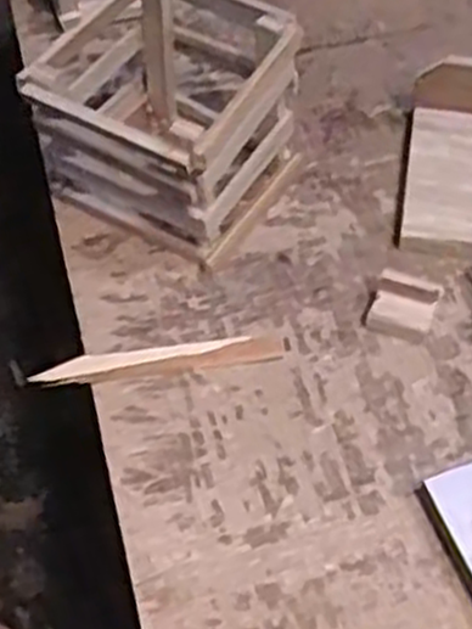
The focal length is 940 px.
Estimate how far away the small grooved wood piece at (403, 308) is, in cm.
59.1
